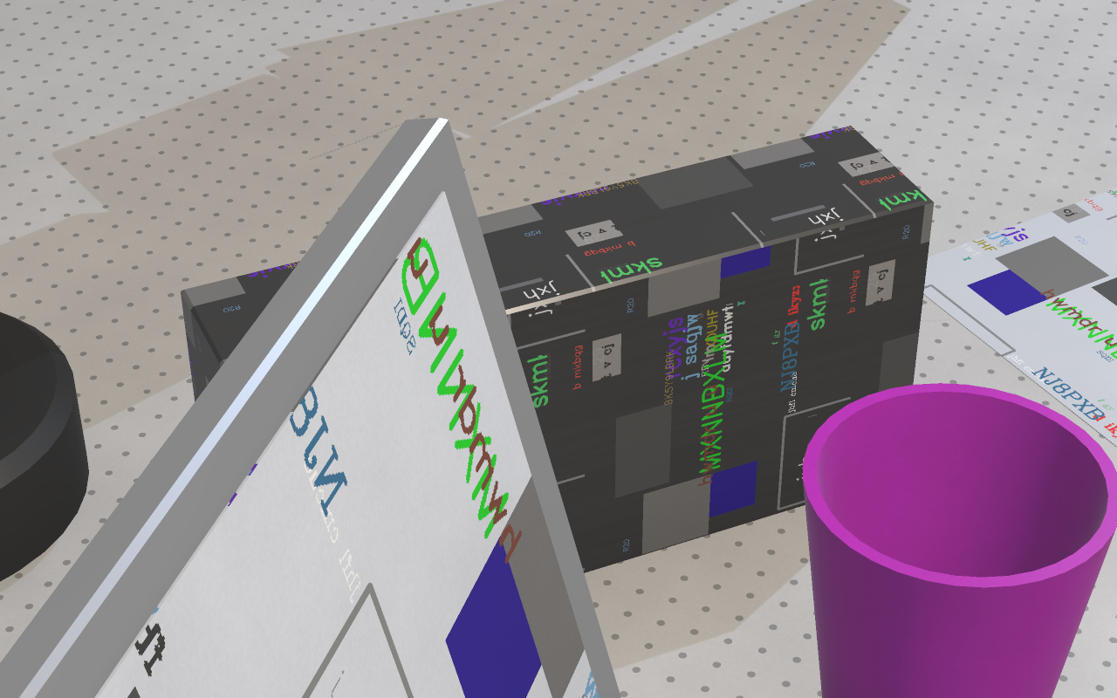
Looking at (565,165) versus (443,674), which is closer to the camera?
(443,674)

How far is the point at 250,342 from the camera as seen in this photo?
0.31 metres

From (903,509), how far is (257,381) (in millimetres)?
237

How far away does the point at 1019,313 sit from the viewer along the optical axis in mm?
642

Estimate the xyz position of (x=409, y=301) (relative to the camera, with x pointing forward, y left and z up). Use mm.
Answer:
(339, 23, 7)

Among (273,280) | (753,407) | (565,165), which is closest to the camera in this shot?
(273,280)

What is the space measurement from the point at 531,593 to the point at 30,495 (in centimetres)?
20.6

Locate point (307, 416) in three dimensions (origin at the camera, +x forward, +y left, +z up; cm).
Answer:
(30.9, 3.5, -0.9)

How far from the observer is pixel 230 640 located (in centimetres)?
29.0

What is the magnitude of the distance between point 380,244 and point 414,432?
30 mm

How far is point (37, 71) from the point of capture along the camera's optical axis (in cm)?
76.0

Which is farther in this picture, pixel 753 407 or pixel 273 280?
pixel 753 407

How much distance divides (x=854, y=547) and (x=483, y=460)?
0.367 feet

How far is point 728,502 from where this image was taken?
22.07 inches

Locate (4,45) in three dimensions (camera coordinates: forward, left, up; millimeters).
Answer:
(775, 194, 106)

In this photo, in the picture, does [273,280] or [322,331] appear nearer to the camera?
[322,331]

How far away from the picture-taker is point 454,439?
353 millimetres

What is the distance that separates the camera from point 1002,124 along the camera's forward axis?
72.9 cm

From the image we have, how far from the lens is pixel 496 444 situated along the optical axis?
0.37 metres

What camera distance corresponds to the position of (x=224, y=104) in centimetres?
74.2

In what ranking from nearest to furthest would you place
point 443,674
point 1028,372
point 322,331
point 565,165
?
1. point 322,331
2. point 443,674
3. point 1028,372
4. point 565,165

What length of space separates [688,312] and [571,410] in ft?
0.12

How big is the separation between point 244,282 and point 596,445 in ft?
0.30
